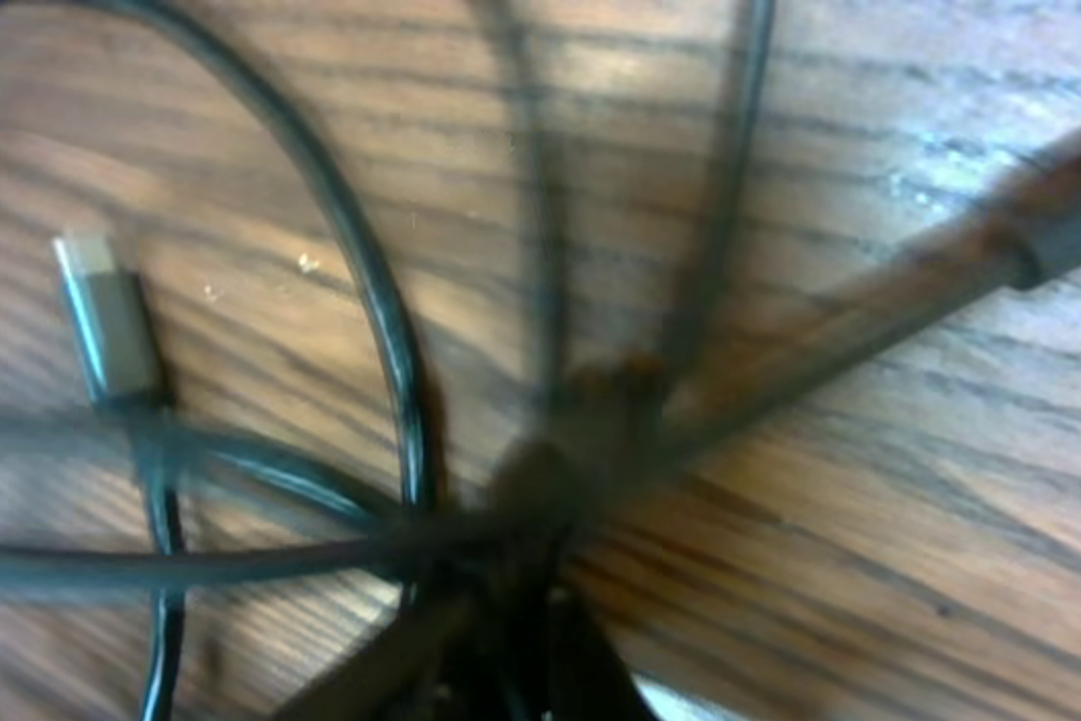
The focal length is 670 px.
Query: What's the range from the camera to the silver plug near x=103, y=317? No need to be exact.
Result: 11 cm.
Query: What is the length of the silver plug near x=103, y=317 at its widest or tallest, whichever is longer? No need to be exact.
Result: 3 cm.
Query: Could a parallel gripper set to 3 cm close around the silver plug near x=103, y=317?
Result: Yes.
